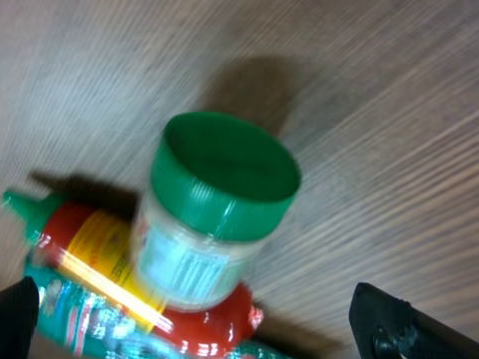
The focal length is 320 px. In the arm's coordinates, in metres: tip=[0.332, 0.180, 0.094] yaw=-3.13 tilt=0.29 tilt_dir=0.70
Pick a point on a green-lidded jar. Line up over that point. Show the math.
Green-lidded jar: pixel (225, 171)
Where the gripper would land: (217, 212)
Gap right in the image ~ 0.000 m
Gap up in the image ~ 0.011 m
Image right, in the arm's axes = (cos(yaw), sin(yaw)) = (cos(-3.13), sin(-3.13)) = (-1.000, -0.012)
Image up, in the arm's axes = (-sin(yaw), cos(yaw)) = (0.012, -1.000)
Move = gap right * image right + gap up * image up = 0.000 * (-1.000, -0.012) + 0.011 * (0.012, -1.000) = (0.000, -0.011) m
Goal = tip + move = (0.332, 0.180) + (0.000, -0.011) = (0.332, 0.169) m
Distance to move = sqrt(0.000**2 + (-0.011)**2) = 0.011 m
Already lined up (within 0.02 m)? 0.011 < 0.02, so yes
